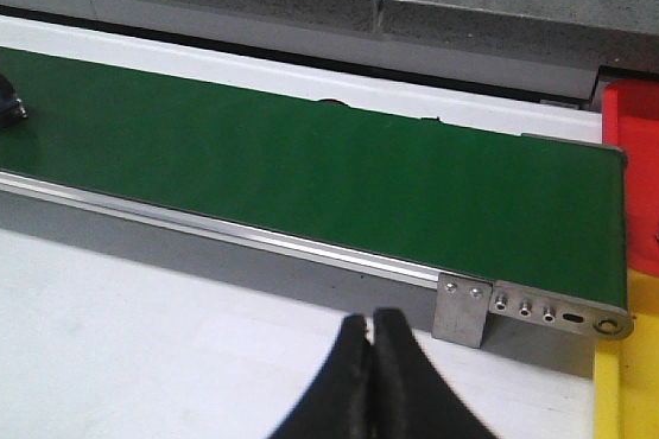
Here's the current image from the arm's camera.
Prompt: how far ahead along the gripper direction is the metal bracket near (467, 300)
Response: 22.1 cm

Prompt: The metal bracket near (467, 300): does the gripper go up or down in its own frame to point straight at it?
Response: Down

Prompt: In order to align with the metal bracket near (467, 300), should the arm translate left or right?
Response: Right

